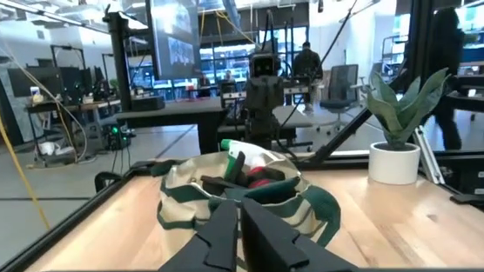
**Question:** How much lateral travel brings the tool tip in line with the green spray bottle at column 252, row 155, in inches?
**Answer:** Right by 1.8 inches.

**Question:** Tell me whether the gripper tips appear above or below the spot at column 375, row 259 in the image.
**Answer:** Above.

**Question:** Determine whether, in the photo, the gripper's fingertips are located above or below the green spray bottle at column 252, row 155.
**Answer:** Below.

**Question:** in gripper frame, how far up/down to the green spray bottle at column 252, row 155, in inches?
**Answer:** Down by 2.6 inches.

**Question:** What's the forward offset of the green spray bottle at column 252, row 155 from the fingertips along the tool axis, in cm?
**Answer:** 24.9 centimetres.

